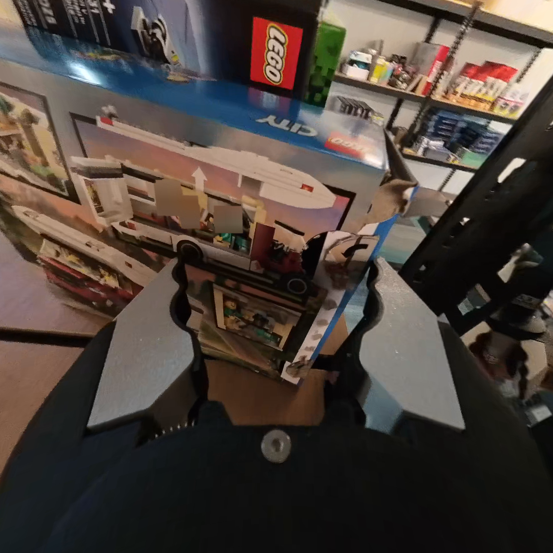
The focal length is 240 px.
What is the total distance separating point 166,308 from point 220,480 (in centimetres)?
6.1

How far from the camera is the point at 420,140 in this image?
275.8cm

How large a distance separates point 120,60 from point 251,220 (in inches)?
4.64

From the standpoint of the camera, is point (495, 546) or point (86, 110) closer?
point (495, 546)

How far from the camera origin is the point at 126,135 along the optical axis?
0.11m

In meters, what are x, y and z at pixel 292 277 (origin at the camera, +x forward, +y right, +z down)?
(0.133, 0.009, 0.001)

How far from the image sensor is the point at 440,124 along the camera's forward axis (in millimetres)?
2893

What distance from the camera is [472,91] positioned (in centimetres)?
249.7

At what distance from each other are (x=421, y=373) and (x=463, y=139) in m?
3.99

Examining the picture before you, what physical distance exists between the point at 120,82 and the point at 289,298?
0.423ft

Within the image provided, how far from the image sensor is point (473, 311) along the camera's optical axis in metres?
0.15

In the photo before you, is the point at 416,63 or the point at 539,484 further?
the point at 416,63

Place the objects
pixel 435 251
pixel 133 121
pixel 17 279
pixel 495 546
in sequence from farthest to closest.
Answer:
pixel 17 279, pixel 435 251, pixel 133 121, pixel 495 546

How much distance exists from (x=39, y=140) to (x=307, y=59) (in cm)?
16.2

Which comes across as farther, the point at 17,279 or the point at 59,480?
the point at 17,279

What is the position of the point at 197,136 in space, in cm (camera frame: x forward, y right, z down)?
(9.9, -3.2, -5.7)

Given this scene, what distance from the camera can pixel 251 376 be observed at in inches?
9.85

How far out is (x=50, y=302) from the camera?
0.27m

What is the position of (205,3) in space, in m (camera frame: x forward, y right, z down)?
(0.142, -0.041, -0.158)

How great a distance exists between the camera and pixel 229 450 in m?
0.05

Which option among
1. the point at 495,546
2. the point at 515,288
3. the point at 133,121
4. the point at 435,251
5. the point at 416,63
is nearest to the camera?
the point at 495,546

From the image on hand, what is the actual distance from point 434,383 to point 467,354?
0.059 ft

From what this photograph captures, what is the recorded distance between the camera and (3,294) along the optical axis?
265 millimetres
